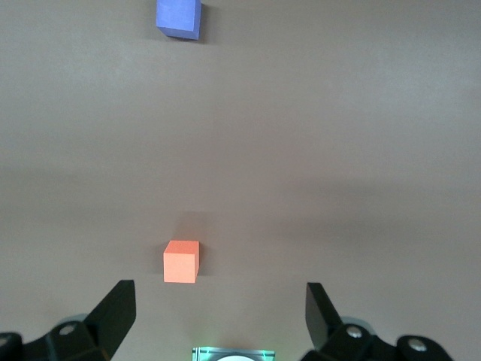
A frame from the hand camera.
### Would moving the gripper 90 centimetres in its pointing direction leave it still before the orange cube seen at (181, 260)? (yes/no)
no

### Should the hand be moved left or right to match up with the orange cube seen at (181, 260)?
left

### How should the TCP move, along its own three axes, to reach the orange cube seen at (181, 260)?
10.4 centimetres to the left / 13.9 centimetres down / 38.8 centimetres forward

